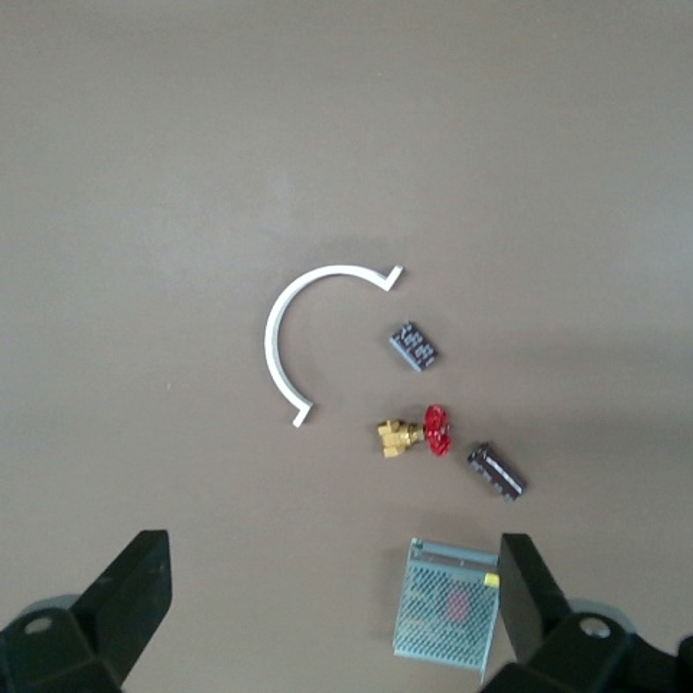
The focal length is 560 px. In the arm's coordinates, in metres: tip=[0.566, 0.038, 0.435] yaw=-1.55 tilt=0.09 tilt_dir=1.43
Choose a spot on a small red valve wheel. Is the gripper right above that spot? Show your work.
Small red valve wheel: at (438, 419)
Spot straight below the gripper: (397, 379)
Offset right in the picture ~ 0.042 m
Offset up in the picture ~ -0.036 m
Picture right, in the arm's axes = (cos(yaw), sin(yaw)) = (cos(-1.55), sin(-1.55)) = (0.021, -1.000)
Picture up, in the arm's axes = (-sin(yaw), cos(yaw)) = (1.000, 0.021)
Move = offset right * picture right + offset up * picture up = 0.042 * (0.021, -1.000) + (-0.036) * (1.000, 0.021) = (-0.035, -0.043) m
New position = tip + move = (0.566, 0.038) + (-0.035, -0.043) = (0.531, -0.005) m
Length of the move = sqrt((-0.035)**2 + (-0.043)**2) = 0.055 m
Lined up (within 0.02 m)? 0.055 >= 0.02, so no
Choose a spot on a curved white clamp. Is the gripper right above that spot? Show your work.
Curved white clamp: at (331, 270)
Spot straight below the gripper: (397, 379)
Offset right in the picture ~ -0.066 m
Offset up in the picture ~ 0.116 m
Picture right, in the arm's axes = (cos(yaw), sin(yaw)) = (cos(-1.55), sin(-1.55)) = (0.021, -1.000)
Picture up, in the arm's axes = (-sin(yaw), cos(yaw)) = (1.000, 0.021)
Move = offset right * picture right + offset up * picture up = -0.066 * (0.021, -1.000) + 0.116 * (1.000, 0.021) = (0.115, 0.068) m
New position = tip + move = (0.566, 0.038) + (0.115, 0.068) = (0.681, 0.106) m
Length of the move = sqrt(0.115**2 + 0.068**2) = 0.134 m
Lined up (within 0.02 m)? 0.134 >= 0.02, so no
